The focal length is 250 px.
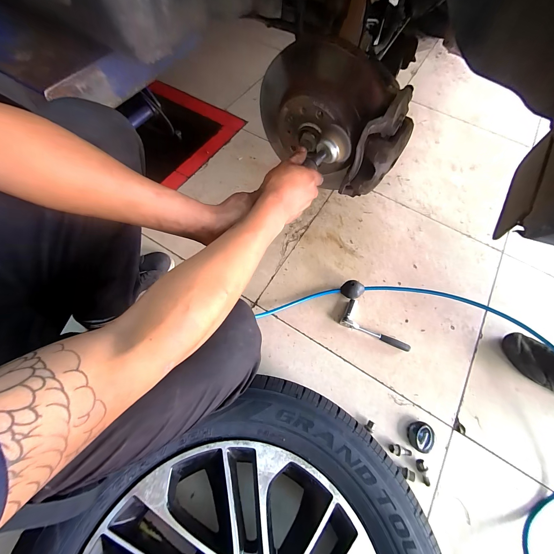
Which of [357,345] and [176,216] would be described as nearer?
[176,216]

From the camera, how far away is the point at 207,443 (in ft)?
1.352

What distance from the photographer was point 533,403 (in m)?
0.638

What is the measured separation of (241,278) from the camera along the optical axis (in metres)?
0.303

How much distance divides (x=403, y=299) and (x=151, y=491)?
2.353 ft

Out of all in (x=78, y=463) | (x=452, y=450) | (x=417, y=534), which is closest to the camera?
(x=78, y=463)

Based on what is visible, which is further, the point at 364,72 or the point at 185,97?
the point at 185,97

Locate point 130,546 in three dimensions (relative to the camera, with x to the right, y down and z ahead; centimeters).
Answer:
(-21.0, 38.5, 35.1)

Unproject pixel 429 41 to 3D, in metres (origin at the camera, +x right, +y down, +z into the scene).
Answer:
(0.772, -1.192, 1.240)

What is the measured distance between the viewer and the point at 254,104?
1067mm

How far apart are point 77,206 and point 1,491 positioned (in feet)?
0.909

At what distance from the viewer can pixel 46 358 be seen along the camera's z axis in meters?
0.183

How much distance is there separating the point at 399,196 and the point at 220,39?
1.045 m

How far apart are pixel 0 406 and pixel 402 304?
787mm

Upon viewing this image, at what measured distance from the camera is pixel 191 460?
412 mm

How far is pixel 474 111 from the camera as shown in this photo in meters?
1.085

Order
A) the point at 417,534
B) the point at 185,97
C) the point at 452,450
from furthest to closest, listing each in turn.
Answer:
1. the point at 185,97
2. the point at 452,450
3. the point at 417,534

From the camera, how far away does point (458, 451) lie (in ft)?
1.927

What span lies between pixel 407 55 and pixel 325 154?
0.471 metres

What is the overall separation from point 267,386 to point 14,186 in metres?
0.448

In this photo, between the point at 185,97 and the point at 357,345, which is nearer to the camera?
the point at 357,345

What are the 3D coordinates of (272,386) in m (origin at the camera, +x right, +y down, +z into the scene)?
(-0.009, 0.203, 0.455)

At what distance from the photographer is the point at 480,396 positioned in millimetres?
629
